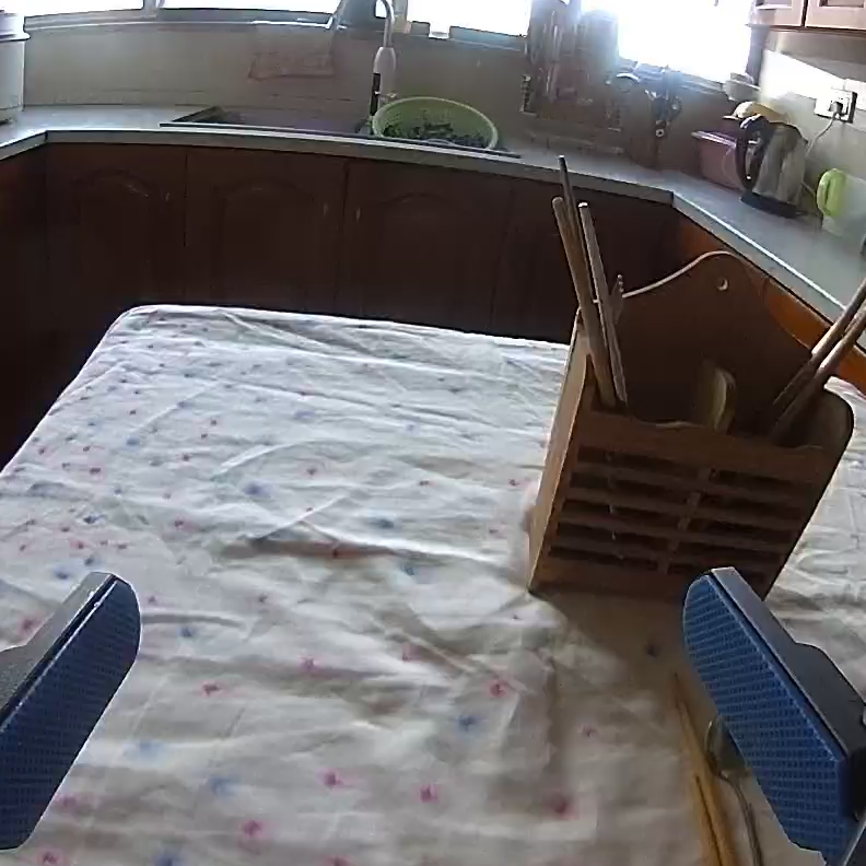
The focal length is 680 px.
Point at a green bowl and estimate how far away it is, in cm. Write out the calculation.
Pixel: (470, 127)
Edges: (375, 114), (496, 127)
Size in the image = sqrt((496 - 375)**2 + (127 - 114)**2) = 122 px
Actual size ~ 30.5 cm
Distance = focal length * actual size / size in the image = 680 * 30.5 / 122 = 170.0 cm
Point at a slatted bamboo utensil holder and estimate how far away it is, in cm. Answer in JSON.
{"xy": [646, 496], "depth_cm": 31.8}
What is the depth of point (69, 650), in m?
0.082
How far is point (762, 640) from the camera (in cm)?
8.2
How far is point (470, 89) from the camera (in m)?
1.766
